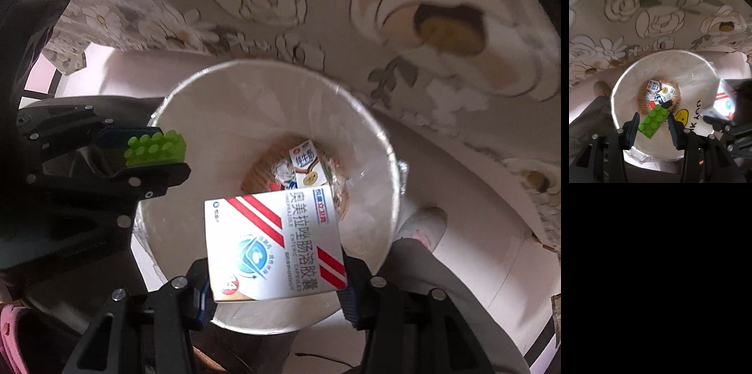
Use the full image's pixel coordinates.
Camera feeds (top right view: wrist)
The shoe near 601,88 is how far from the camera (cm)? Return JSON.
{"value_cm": 34.0}

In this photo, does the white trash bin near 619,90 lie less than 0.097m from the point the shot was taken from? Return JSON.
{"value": false}

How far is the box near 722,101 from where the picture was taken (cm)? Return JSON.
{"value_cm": 9.3}

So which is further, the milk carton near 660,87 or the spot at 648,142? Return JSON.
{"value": "milk carton near 660,87"}

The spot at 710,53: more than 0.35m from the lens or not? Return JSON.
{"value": true}

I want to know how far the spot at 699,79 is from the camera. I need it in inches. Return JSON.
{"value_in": 9.0}

